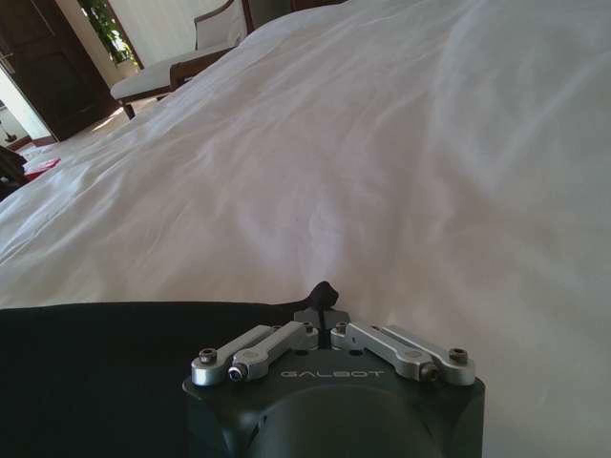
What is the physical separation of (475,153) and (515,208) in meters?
0.07

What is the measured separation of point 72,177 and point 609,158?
0.62 metres

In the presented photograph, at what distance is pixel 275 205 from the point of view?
0.32 meters

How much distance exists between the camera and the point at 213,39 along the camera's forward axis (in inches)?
132.24

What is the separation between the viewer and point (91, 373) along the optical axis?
230 millimetres

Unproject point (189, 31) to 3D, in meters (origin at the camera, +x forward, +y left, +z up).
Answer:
(3.610, 1.083, 1.959)

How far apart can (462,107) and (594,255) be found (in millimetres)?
195

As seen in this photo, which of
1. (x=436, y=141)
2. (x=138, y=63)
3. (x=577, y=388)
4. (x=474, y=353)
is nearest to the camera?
(x=577, y=388)

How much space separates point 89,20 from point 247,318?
5.53 m

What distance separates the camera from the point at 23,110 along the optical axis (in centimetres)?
401.7

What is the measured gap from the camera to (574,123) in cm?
26.8

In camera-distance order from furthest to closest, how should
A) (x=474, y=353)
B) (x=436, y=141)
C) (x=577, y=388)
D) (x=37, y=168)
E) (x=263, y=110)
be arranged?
(x=37, y=168) → (x=263, y=110) → (x=436, y=141) → (x=474, y=353) → (x=577, y=388)

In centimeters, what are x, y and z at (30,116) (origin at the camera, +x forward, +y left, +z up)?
(405.1, 296.2, 126.2)

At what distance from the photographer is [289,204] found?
31.3cm

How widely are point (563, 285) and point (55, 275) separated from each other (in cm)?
38.4

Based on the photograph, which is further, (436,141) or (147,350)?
(436,141)

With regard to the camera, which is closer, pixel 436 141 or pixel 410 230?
pixel 410 230

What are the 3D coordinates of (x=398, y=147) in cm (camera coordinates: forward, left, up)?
(32.5, -8.5, 7.4)

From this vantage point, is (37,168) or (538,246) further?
(37,168)

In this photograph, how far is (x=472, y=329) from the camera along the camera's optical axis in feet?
0.59

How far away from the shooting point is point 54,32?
4.12m

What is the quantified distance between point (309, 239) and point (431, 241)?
85 millimetres

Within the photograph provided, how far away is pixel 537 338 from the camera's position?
6.57 inches
